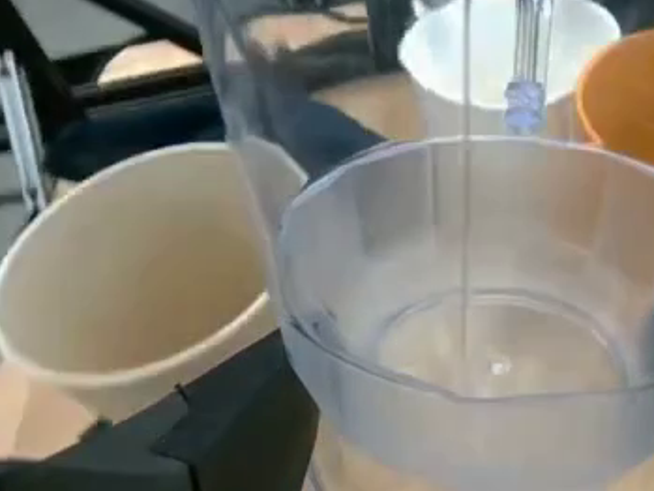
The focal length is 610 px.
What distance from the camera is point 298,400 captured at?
0.090 meters

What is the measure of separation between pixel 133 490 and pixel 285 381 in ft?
0.109

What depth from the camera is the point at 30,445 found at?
450 mm

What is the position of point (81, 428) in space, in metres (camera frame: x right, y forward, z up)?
(-0.165, 0.448, -0.125)

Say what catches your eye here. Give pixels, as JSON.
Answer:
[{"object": "small clear cup", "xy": [495, 345]}]

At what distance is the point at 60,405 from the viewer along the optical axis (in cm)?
46.6

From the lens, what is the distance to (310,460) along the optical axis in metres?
0.107

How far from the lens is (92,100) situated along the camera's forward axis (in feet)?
2.366

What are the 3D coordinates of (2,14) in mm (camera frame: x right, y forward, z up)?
(-295, 612, 215)

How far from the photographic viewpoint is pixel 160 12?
63.3 centimetres

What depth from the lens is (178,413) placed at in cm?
7.2

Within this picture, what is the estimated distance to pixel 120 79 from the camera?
73.8 cm
